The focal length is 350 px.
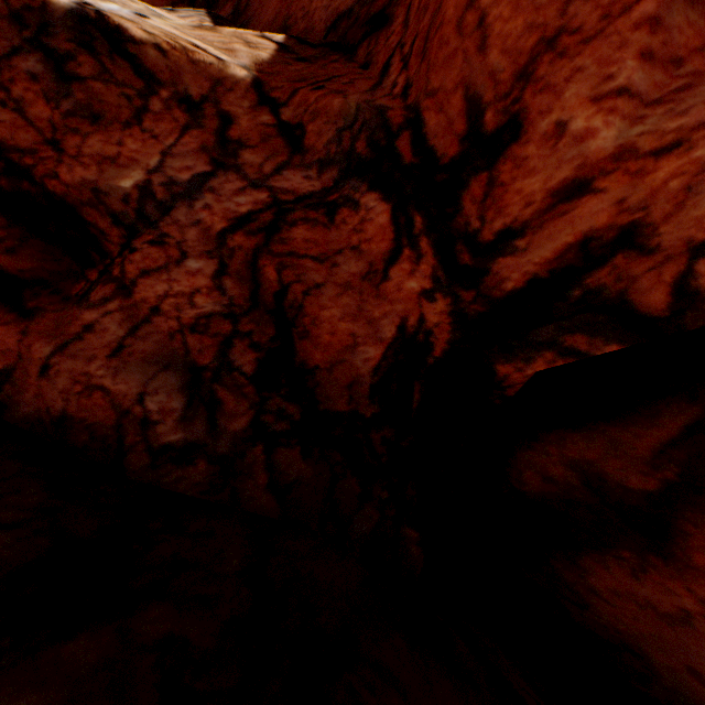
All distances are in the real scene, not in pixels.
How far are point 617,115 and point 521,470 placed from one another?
5.18 meters

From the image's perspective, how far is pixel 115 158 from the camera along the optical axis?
4707mm

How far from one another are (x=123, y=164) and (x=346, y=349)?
3872mm

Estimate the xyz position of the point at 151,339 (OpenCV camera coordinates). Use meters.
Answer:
(-2.63, -0.17, 4.61)

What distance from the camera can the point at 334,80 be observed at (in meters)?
5.29

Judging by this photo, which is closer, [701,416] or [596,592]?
[701,416]

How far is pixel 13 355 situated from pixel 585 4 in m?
7.30

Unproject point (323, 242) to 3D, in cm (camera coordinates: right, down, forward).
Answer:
(-41, -154, 496)

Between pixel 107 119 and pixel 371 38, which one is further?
pixel 371 38

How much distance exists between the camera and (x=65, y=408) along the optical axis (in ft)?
14.6

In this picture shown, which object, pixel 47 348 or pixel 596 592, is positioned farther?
pixel 596 592

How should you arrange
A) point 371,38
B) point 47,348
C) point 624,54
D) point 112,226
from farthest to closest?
1. point 371,38
2. point 112,226
3. point 47,348
4. point 624,54

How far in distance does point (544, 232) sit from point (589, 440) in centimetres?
354

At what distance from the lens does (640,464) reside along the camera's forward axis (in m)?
5.14

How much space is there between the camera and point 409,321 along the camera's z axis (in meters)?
4.68

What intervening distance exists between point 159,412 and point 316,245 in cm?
304

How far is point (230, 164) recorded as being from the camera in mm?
4969

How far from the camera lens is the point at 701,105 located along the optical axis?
3.00 meters

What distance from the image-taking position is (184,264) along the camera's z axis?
4.73 m

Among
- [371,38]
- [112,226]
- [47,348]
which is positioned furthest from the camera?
[371,38]

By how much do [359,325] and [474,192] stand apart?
7.02ft

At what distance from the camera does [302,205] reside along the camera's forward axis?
5.01m

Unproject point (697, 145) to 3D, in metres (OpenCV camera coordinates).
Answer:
(3.04, -1.82, 3.11)
